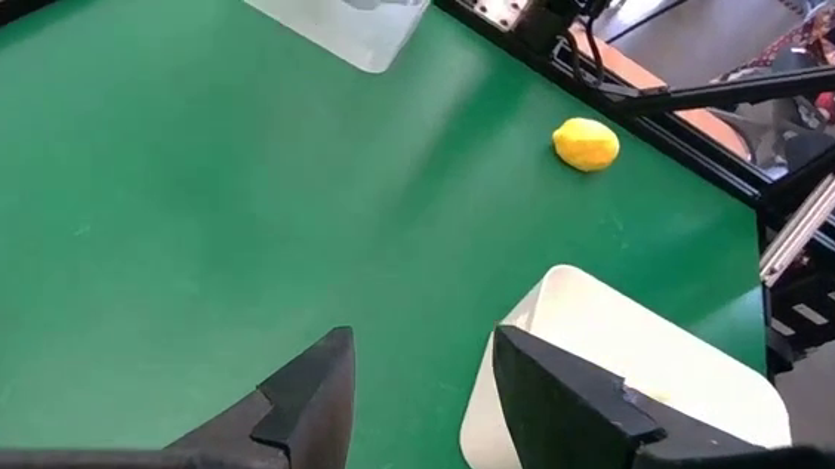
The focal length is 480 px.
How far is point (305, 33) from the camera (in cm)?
47.0
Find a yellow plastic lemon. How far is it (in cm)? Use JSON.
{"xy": [584, 138], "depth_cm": 49.8}
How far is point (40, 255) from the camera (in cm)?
29.2
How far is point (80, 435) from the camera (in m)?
0.26
